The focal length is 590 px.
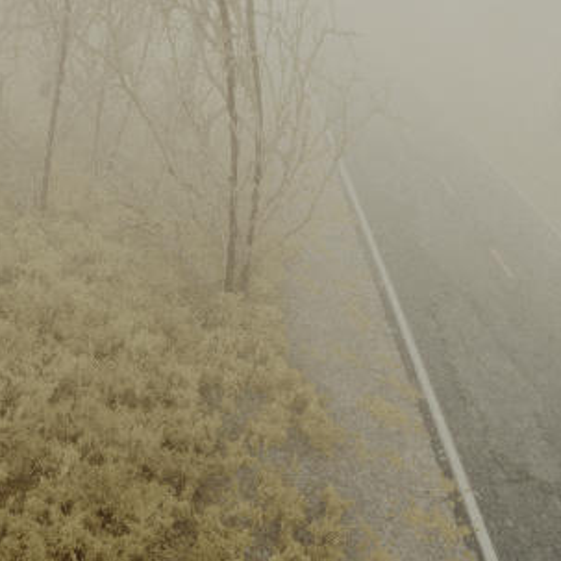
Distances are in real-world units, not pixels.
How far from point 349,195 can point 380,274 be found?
4.27 m

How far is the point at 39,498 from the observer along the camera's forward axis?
6.04 metres

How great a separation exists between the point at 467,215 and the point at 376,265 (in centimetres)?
572

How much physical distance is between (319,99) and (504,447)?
18561 millimetres

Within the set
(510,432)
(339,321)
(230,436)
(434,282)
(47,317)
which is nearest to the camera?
(230,436)

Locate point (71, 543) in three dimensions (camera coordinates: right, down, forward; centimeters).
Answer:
(-220, 277, 573)

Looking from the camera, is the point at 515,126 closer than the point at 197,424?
No

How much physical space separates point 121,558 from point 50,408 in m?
2.42

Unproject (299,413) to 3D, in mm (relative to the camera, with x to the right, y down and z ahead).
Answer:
(267, 2059, 8886)

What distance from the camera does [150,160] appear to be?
1494 centimetres

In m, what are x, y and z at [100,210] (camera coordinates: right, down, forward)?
(-3.68, -1.37, 12.08)

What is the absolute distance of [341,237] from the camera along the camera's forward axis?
14.9m

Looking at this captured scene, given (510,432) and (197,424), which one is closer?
(197,424)

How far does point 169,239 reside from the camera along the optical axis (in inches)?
346

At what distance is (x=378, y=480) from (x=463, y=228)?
10.6 m

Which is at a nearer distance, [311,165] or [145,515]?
[145,515]

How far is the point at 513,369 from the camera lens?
11.6m

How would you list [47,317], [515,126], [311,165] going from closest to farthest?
[47,317], [311,165], [515,126]

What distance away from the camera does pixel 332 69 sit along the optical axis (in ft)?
100

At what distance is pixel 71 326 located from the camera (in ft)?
27.5
